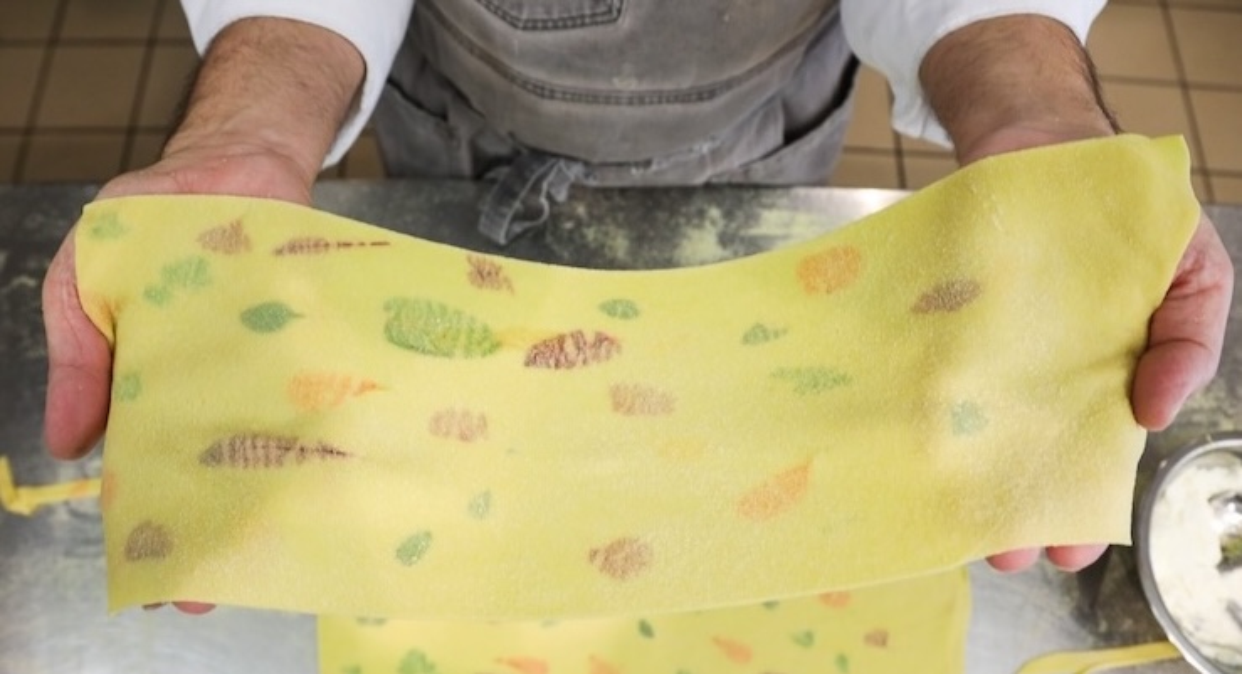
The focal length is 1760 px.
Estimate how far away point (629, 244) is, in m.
0.832
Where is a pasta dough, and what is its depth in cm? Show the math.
Position in the image: (622, 397)
Edges: (110, 439), (1135, 355)
Size in the image = √((1135 - 110)² + (439 - 355)²) = 1028 px
Actual size ≈ 37.0 cm
Depth = focal length × actual size / size in the image = 1760 × 37.0 / 1028 = 63.3 cm
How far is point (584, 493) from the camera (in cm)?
64.0
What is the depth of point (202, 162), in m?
0.666
